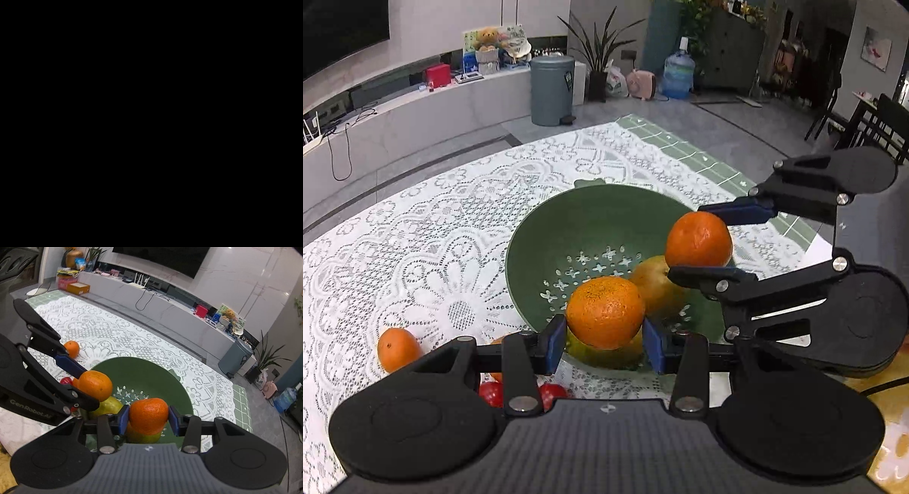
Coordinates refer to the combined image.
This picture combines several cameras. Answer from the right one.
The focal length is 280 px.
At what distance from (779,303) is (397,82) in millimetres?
2098

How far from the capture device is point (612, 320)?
0.14m

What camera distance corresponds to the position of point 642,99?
6.634ft

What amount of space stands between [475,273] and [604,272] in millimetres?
149

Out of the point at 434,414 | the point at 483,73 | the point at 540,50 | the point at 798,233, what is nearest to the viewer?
the point at 434,414

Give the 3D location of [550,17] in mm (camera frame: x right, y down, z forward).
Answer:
(-380, -1585, 1384)

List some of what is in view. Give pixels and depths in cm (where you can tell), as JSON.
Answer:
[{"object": "large orange", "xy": [605, 311], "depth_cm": 13.8}, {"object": "lace-covered counter", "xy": [416, 236]}, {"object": "green colander", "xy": [538, 243], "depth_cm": 26.7}]

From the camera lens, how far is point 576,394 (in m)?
0.23

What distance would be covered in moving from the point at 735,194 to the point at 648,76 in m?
1.90

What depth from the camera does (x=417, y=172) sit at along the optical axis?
3.736 ft

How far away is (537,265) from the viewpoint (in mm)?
272

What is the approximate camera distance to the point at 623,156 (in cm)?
50.3

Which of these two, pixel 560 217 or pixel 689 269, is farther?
pixel 560 217

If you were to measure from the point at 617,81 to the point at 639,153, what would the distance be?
1.73 metres

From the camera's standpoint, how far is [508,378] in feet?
0.24

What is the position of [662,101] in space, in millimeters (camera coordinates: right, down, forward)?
(458, -1257, 2077)

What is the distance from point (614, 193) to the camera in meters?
0.30
